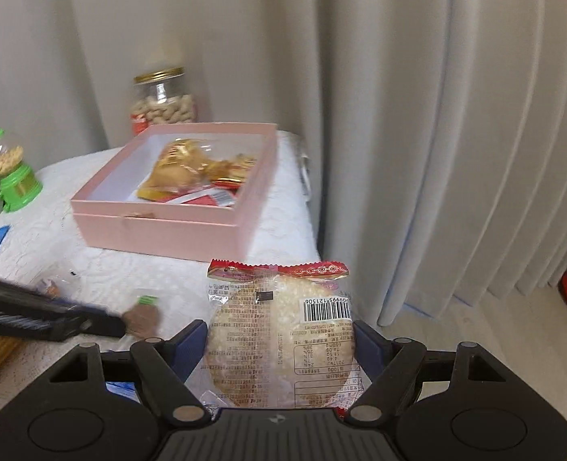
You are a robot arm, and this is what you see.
How much distance separates the camera from the pink cardboard box located at <160, 222>?
[A] 45 centimeters [B] 78 centimeters [C] 26 centimeters
[C] 26 centimeters
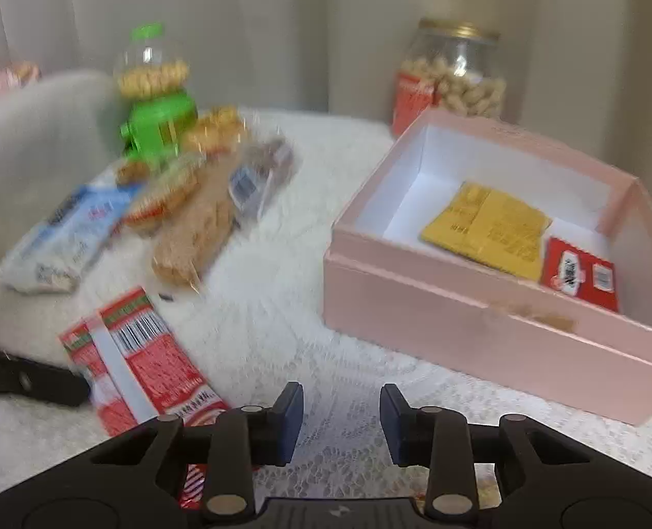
How much distance separates the camera from the yellow packet located at <489, 228>?
[A] 25 centimeters [B] 56 centimeters
[A] 25 centimeters
